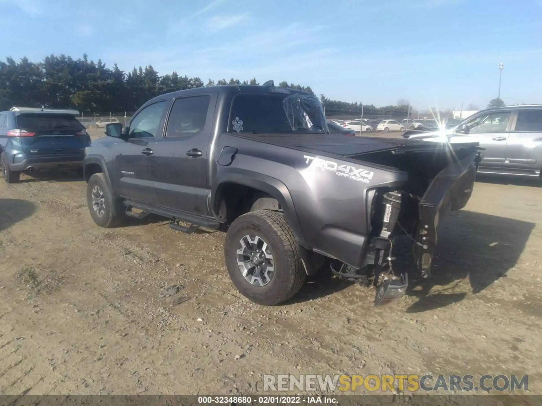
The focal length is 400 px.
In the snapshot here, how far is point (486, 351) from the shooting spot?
286 centimetres

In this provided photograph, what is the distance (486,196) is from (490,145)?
6.29 ft

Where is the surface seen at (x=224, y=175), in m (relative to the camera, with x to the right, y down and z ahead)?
(-0.43, -0.25, 3.76)

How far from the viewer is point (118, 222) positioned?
586 cm

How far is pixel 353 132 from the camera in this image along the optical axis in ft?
47.5

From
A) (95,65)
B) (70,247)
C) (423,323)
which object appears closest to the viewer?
(423,323)

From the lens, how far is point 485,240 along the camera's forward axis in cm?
521

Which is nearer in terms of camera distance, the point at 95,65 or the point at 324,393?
the point at 324,393

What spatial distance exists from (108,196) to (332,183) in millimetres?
3866

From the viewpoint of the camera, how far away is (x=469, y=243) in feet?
16.6

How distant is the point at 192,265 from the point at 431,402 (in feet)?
9.34

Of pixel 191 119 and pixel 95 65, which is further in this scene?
pixel 95 65

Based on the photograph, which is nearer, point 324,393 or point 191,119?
point 324,393

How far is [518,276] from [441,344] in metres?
1.76

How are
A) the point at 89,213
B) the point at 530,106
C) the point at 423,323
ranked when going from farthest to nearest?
the point at 530,106 > the point at 89,213 > the point at 423,323

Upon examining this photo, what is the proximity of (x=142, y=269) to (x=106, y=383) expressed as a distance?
1.94 m

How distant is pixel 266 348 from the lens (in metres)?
2.94

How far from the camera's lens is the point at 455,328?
124 inches

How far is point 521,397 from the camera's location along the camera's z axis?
7.94ft

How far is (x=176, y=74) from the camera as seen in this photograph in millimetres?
52469

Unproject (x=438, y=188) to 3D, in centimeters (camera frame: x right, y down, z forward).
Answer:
(123, -11, 297)

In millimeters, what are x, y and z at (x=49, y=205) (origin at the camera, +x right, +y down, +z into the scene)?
(-4097, 44, 7457)

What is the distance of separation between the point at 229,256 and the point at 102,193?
118 inches
